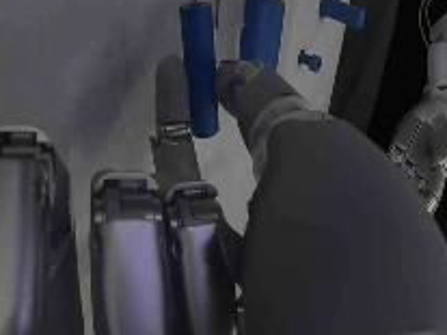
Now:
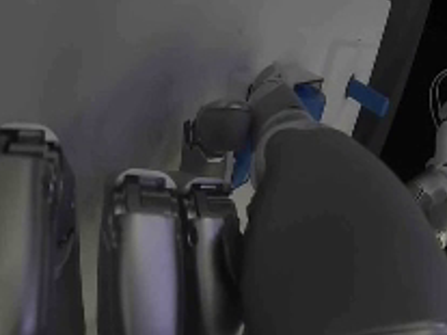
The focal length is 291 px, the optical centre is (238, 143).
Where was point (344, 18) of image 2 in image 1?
out of view
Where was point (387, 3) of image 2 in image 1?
out of view
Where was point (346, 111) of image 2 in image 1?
[324, 31]
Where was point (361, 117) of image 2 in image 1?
[347, 44]
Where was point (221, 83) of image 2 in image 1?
out of view
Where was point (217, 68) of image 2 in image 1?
out of view
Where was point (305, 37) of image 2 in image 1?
out of view
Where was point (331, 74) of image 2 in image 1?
out of view
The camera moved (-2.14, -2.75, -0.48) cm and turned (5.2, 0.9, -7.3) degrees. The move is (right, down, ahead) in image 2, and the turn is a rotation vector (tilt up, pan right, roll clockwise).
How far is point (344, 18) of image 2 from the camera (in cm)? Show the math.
Match in image 1: out of view, so can't triangulate
Depth by eye: about 24.0 cm
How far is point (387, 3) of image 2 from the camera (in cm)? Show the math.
Match in image 1: out of view, so can't triangulate
Depth by eye: about 32.9 cm
